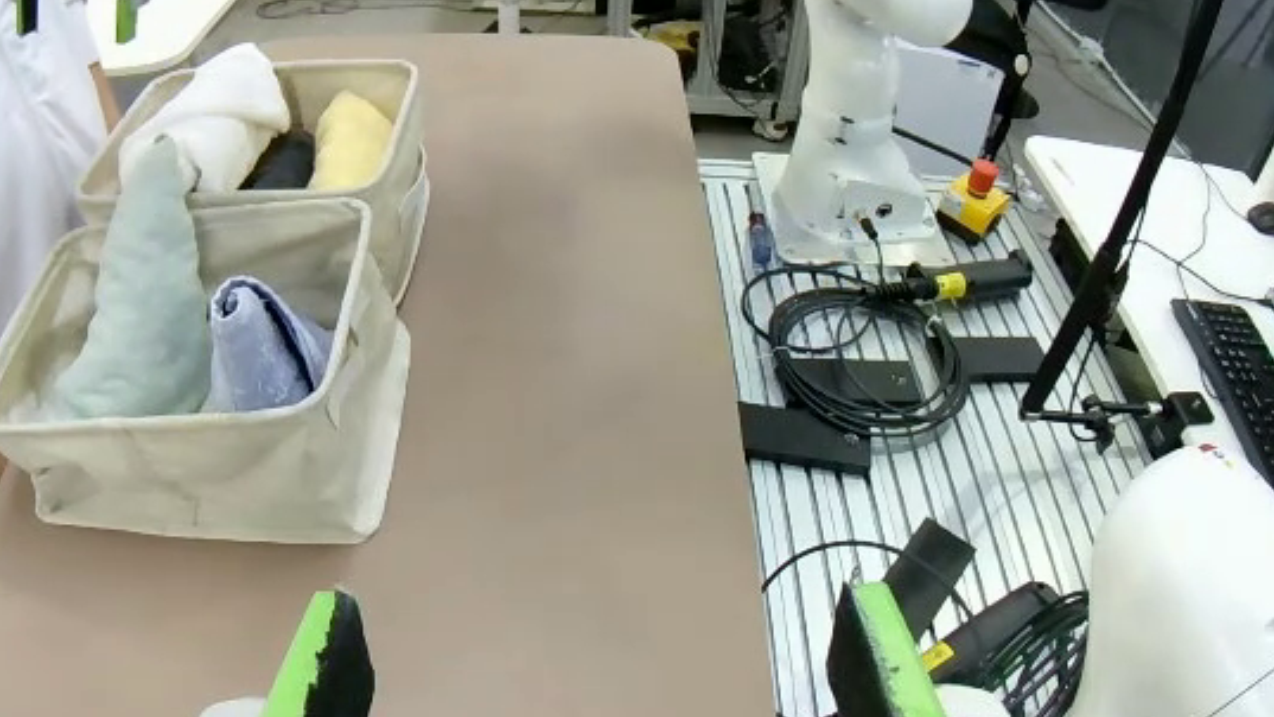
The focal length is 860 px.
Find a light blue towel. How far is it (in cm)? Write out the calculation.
Pixel: (266, 347)
Edge pixels: (270, 288), (270, 407)
Apparent span = 407 - 288 = 119 px
Real span: about 7.0 cm
Distance = focal length * real span / apparent span = 860 * 7.0 / 119 = 50.6 cm
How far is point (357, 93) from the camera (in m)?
0.80
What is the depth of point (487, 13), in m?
3.46
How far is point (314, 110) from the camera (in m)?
0.81
